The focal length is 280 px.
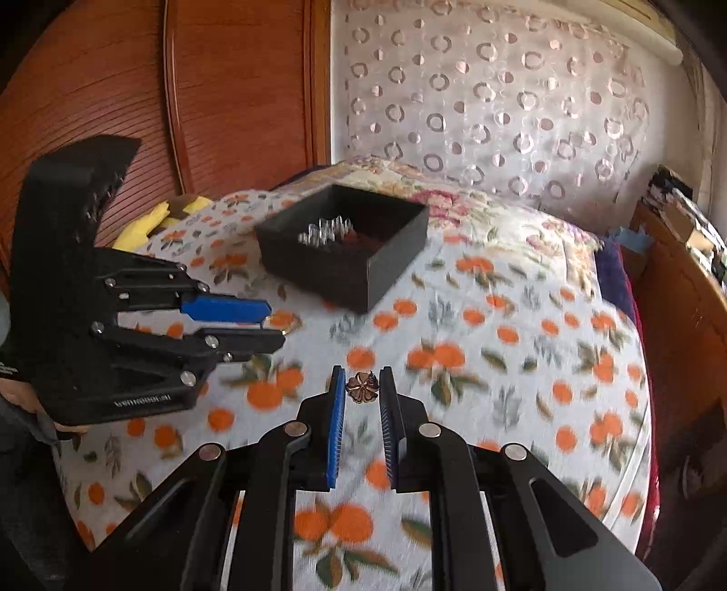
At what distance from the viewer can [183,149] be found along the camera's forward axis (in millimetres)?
675

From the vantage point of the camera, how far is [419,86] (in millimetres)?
1502

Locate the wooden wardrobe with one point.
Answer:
[136, 91]

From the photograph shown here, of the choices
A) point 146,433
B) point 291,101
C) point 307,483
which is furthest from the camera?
point 291,101

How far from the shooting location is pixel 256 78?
2.520ft

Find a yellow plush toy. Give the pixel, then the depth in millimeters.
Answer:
(150, 223), 484 millimeters

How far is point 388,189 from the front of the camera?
3.748 feet

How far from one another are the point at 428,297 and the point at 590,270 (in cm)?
96.1

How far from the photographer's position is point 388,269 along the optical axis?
232 millimetres

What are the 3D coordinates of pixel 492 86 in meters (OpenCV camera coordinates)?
(0.859, -1.450, 1.260)

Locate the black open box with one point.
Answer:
(327, 268)

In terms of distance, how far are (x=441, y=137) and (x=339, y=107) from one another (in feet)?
2.89

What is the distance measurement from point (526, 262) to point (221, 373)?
881mm

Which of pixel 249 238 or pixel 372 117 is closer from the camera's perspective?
pixel 249 238

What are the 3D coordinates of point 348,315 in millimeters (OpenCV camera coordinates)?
(-12, 8, 236)

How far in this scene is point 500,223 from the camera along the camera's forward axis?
96.1cm

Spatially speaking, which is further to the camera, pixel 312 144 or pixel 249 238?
pixel 312 144

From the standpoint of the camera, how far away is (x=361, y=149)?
2.04 metres

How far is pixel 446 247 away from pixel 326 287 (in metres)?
0.16

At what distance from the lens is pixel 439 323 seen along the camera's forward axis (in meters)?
0.23
